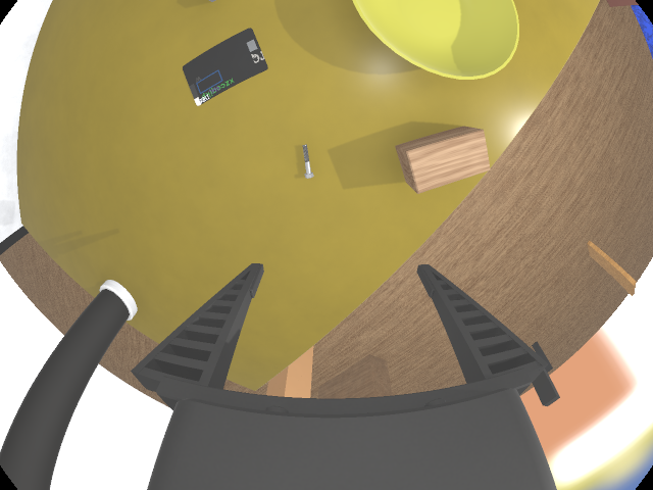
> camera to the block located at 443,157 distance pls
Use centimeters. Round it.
Around 19 cm.
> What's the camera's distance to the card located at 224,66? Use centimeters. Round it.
Around 19 cm.
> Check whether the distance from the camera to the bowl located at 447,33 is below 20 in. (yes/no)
Yes.
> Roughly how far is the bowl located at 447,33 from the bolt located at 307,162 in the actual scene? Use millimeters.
Around 206 mm.
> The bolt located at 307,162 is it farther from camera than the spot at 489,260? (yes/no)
No.
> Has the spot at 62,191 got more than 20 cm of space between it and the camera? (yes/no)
Yes.
